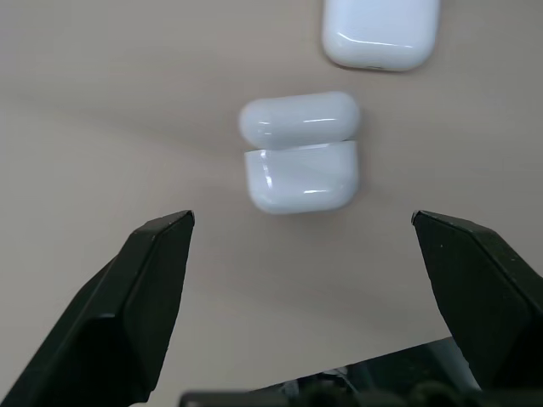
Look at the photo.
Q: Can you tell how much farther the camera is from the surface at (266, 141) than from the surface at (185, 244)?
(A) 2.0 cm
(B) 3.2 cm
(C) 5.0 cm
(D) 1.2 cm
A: C
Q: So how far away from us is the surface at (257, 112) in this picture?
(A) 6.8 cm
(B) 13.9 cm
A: B
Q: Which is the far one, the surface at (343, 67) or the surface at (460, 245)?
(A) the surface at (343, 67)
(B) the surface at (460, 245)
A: A
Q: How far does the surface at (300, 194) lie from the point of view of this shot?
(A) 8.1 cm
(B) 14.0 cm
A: B
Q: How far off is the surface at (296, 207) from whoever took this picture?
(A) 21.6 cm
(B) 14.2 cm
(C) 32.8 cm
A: B
